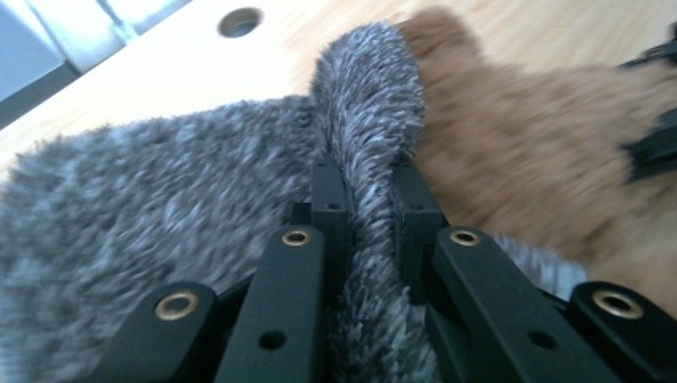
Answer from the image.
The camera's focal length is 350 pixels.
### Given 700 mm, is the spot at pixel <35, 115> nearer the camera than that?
yes

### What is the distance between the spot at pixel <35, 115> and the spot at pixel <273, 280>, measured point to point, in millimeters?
412

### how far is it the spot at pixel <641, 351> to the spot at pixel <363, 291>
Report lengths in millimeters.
51

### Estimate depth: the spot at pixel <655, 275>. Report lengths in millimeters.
181

